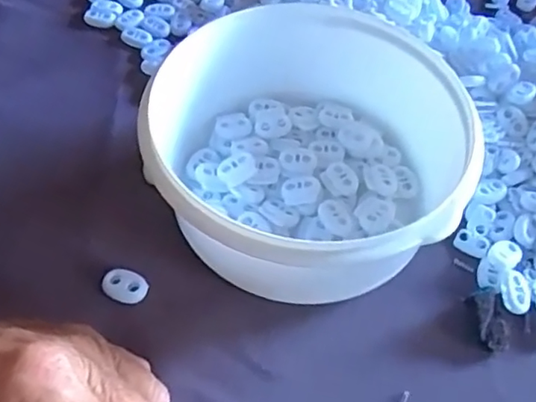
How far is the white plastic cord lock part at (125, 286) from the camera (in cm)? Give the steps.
Opposite edges: (101, 286), (149, 286)
Physical size ≈ 2.4 cm
Size in pixels = 149 - 101 = 48 px
Focal length ≈ 560 px
Distance = focal length × physical size / size in pixels = 560 × 2.4 / 48 = 28.0 cm
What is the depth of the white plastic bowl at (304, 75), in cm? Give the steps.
Opposite edges: (138, 147), (484, 147)
Physical size ≈ 18.5 cm
Size in pixels = 484 - 138 = 346 px
Distance = focal length × physical size / size in pixels = 560 × 18.5 / 346 = 29.9 cm
